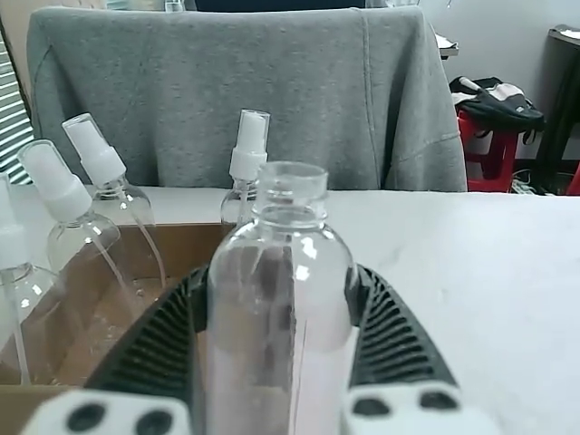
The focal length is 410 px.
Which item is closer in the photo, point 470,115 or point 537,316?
point 537,316

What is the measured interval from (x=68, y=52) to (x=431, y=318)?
1.621ft

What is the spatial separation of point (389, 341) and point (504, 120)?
195.7 centimetres

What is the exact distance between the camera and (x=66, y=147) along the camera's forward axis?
21.54 inches

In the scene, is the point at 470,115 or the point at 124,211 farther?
the point at 470,115

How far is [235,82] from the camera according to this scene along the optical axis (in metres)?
0.472

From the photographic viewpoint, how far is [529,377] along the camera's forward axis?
26.9cm

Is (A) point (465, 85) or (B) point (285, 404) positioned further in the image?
(A) point (465, 85)

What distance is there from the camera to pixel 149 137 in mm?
527

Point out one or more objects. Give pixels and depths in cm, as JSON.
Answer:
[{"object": "grey cloth", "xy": [273, 91], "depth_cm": 47.2}, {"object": "brown box wall", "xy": [182, 255], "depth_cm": 34.5}, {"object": "uncapped bottle", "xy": [282, 300], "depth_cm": 11.7}]

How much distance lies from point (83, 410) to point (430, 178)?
0.514 m

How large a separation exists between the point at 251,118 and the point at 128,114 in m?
0.328

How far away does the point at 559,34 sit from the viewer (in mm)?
1783

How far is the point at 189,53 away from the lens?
460 mm

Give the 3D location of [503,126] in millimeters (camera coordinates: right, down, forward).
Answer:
(906, -400, 1794)

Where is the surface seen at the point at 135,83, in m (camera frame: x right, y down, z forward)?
(-0.192, -0.160, 0.491)

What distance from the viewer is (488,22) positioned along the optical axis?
1876mm

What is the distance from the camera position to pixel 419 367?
0.290ft
